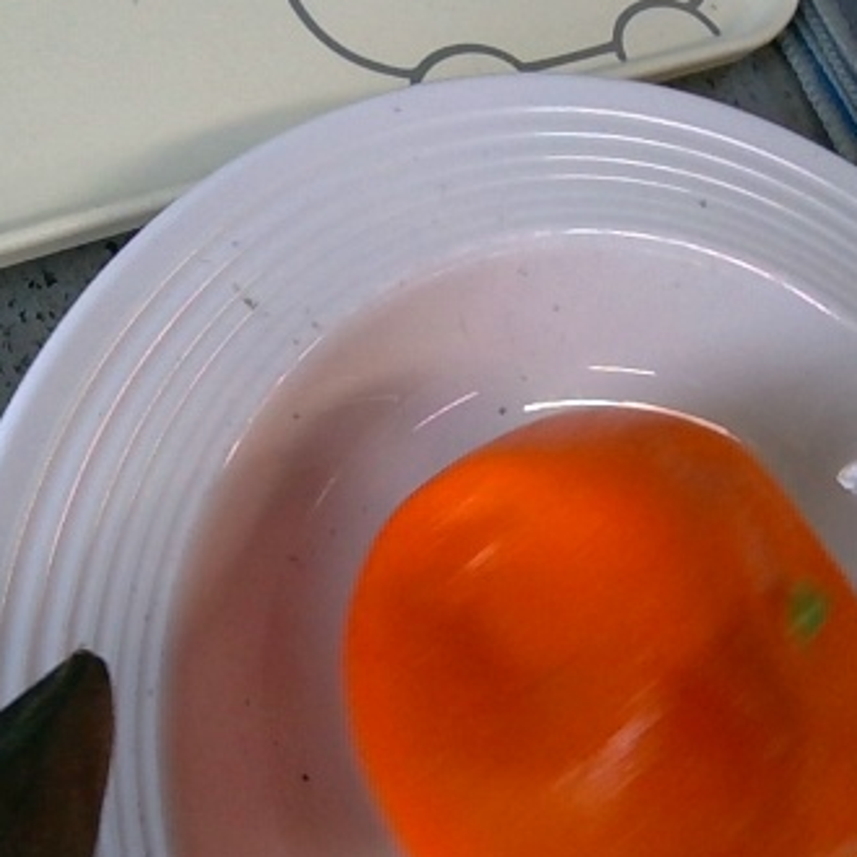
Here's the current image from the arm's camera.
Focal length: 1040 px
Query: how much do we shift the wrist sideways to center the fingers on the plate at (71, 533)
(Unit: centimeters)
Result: Left: 5.3 cm
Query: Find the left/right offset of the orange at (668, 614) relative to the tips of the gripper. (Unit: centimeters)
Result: Right: 2.2 cm
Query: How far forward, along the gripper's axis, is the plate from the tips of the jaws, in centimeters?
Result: 3.7 cm
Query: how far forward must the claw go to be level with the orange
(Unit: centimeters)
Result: 2.2 cm
